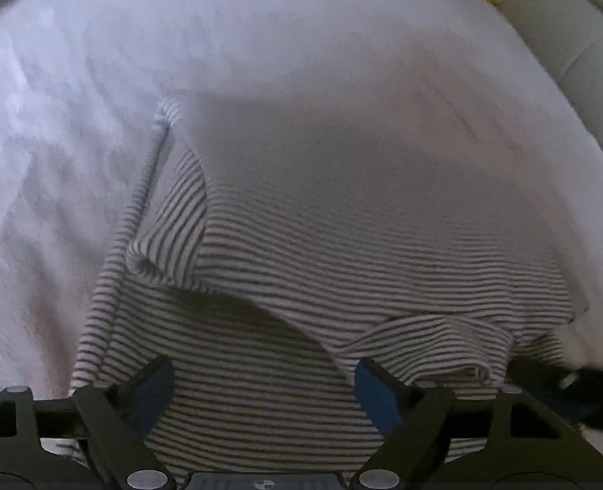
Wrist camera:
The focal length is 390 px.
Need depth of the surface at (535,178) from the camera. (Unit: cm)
About 42.0 cm.

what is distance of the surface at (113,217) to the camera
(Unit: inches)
7.3 in.

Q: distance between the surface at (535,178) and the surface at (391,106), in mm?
approx 220 mm

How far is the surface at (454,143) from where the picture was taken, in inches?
Its depth is about 14.2 in.

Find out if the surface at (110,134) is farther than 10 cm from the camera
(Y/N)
Y

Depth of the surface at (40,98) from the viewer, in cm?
The camera is 20.0 cm from the surface at (40,98).

